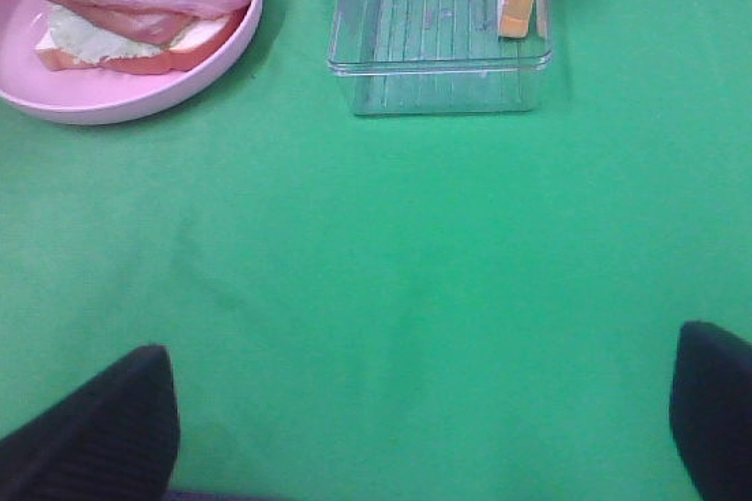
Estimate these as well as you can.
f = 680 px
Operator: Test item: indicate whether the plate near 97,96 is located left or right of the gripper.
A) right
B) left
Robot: B) left
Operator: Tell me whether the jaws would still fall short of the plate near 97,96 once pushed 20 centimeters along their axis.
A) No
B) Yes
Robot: B) Yes
